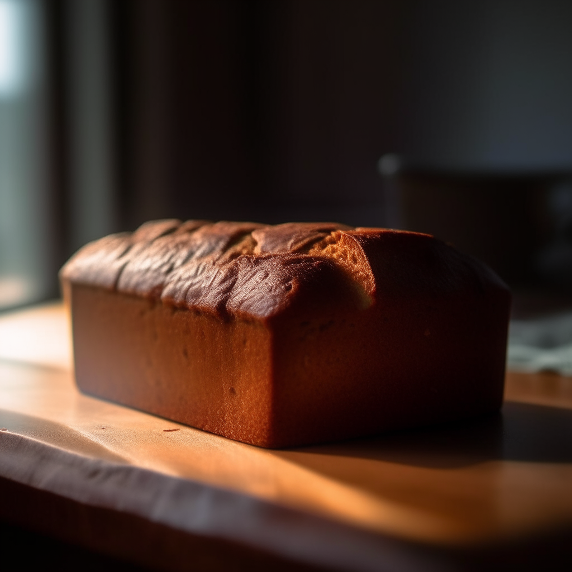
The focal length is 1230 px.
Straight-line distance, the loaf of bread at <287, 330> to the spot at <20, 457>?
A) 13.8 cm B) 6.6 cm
A
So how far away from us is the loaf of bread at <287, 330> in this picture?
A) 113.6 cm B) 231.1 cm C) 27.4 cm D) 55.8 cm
D
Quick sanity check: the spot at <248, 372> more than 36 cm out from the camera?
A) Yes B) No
A
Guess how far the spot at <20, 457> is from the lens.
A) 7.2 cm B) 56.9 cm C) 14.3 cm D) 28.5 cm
B
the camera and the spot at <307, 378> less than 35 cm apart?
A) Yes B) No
B
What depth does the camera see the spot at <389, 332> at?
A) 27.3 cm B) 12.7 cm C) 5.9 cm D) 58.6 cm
D
